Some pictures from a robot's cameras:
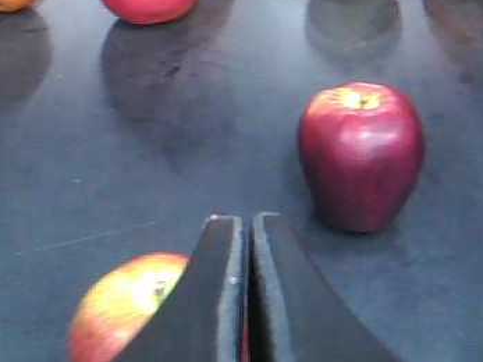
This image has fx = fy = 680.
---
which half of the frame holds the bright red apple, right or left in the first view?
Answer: right
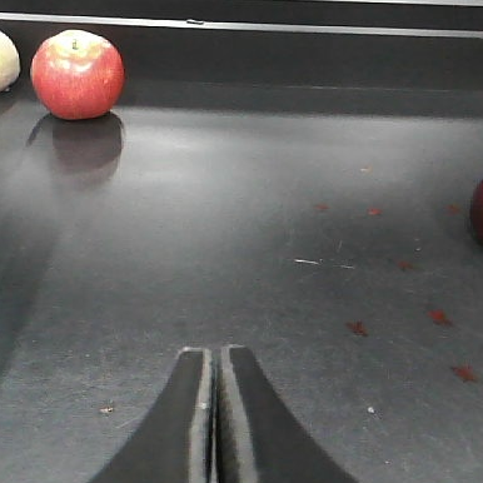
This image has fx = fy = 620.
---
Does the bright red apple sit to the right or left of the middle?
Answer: left
